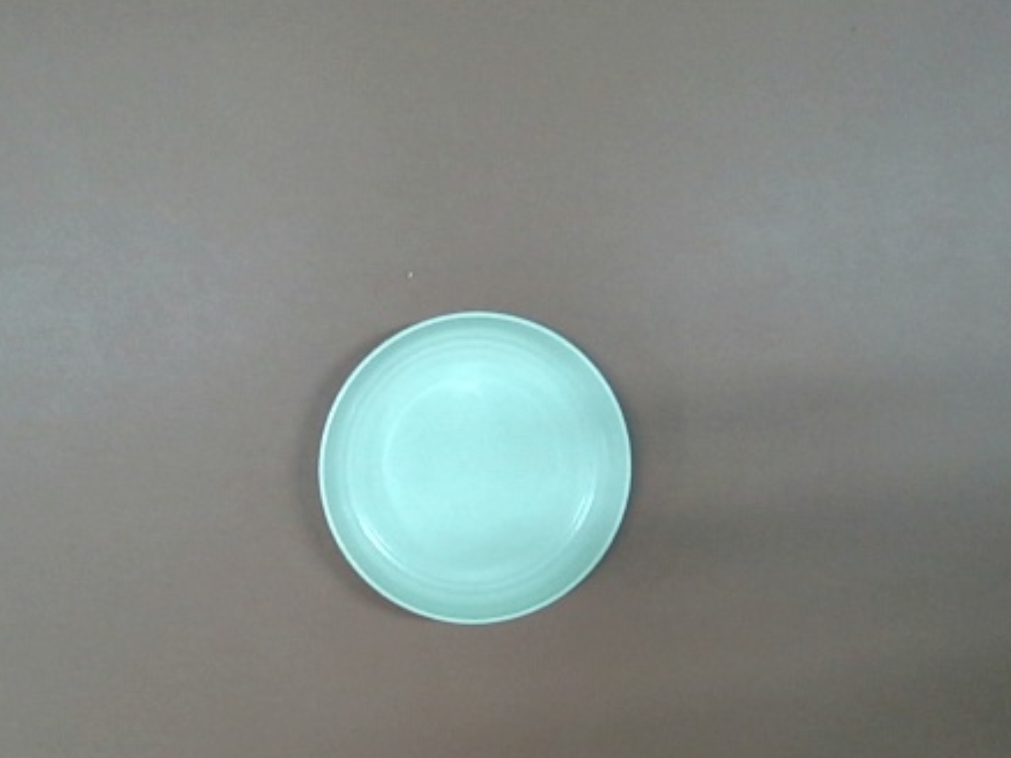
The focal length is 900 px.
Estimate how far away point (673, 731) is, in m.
0.56
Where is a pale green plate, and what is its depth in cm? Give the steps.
Position in the image: (475, 452)
Endpoints: (475, 314), (475, 623)
Apparent span = 623 - 314 = 309 px
Real span ≈ 18.2 cm
Depth = focal length · real span / apparent span = 900 · 18.2 / 309 = 53.0 cm
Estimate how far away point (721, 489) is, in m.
0.54
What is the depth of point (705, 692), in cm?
55.7
